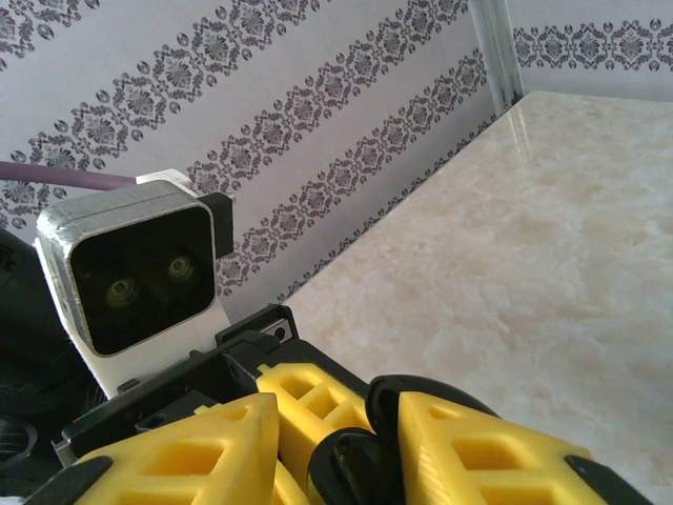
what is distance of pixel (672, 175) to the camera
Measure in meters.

0.481 meters

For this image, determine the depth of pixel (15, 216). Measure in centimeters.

50.1 centimeters

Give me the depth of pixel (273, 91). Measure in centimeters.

59.2 centimeters

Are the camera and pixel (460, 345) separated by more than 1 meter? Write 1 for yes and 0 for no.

0

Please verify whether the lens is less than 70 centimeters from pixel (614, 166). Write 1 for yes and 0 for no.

1

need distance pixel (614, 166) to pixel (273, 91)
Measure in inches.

18.5 inches

